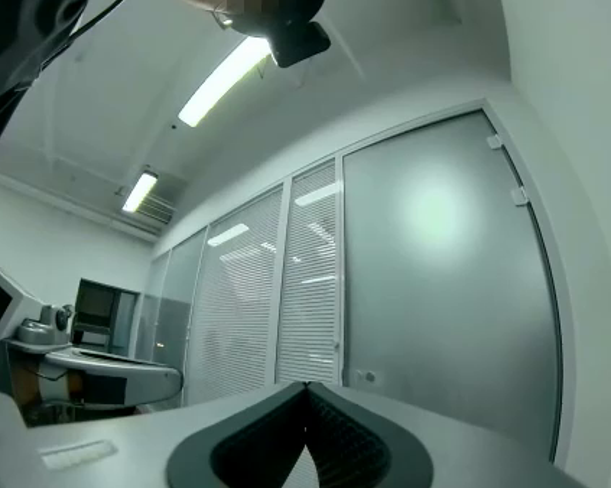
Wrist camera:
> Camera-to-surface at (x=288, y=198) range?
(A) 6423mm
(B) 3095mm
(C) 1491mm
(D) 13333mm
C
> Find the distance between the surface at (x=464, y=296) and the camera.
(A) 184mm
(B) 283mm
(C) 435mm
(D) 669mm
D
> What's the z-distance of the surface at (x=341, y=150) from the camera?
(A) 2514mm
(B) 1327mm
B
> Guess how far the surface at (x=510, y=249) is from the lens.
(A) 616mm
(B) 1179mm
A
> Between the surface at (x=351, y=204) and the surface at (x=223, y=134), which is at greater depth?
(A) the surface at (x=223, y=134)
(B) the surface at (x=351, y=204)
A
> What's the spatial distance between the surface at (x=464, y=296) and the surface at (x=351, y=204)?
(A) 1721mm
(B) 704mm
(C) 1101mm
B
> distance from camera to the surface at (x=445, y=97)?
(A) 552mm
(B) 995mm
B
